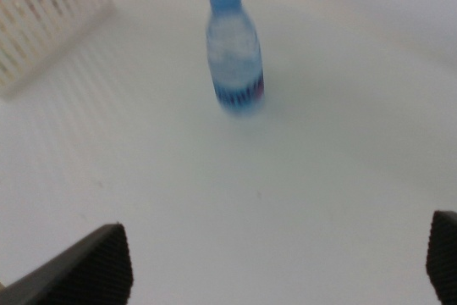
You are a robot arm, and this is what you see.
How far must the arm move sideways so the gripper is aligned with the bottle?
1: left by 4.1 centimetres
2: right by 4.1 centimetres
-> 1: left by 4.1 centimetres
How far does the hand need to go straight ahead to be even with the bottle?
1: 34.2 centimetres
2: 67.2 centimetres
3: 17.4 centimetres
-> 1: 34.2 centimetres
